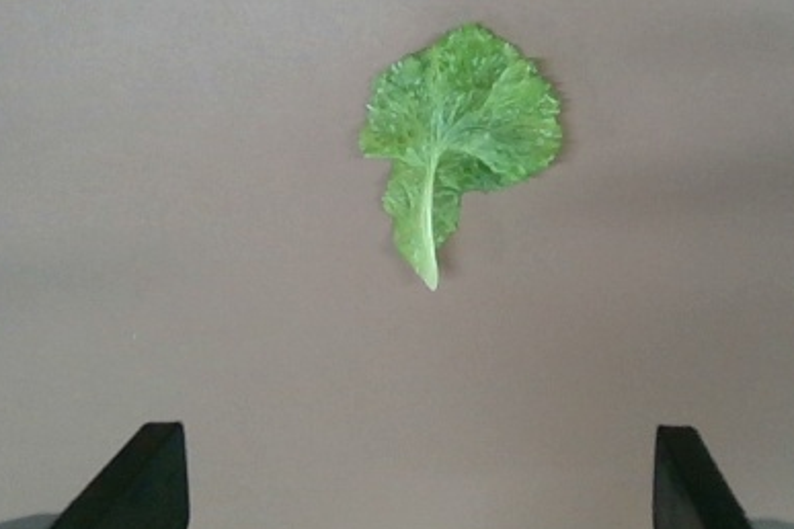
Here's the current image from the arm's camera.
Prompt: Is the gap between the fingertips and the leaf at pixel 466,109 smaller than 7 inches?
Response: no

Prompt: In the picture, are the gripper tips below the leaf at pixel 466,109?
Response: yes

